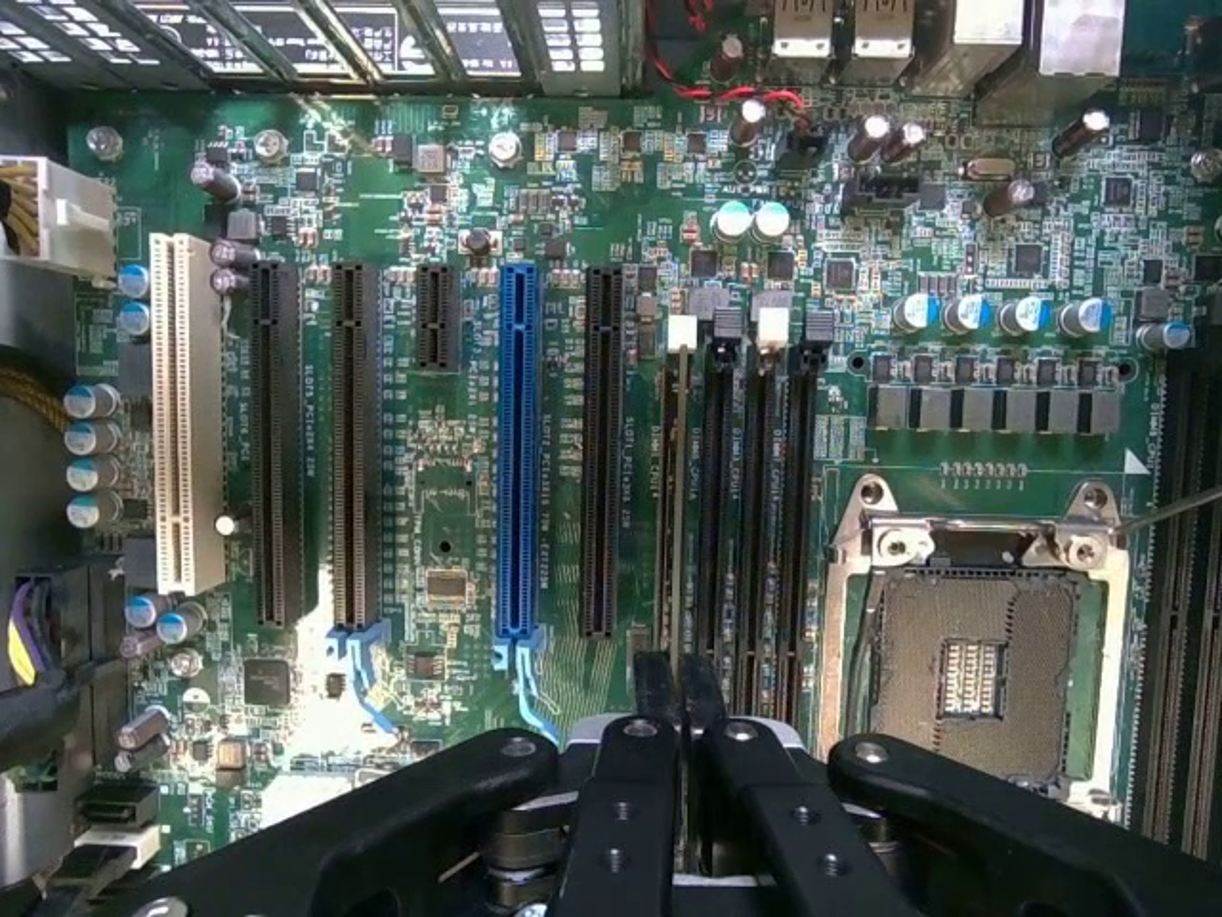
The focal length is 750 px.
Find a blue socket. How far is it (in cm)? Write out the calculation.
Pixel: (518, 459)
Endpoints: (515, 644), (522, 262)
Size in pixels = sqrt((522 - 515)^2 + (644 - 262)^2) = 382 px
Real size ≈ 9.1 cm
Distance = focal length * real size / size in pixels = 750 * 9.1 / 382 = 17.9 cm
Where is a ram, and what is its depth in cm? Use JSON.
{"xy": [673, 501], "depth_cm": 18.6}
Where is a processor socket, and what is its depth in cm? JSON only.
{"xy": [974, 673], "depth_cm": 19.0}
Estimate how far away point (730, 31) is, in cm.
17.4
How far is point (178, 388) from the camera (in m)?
0.17
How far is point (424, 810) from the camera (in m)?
0.09
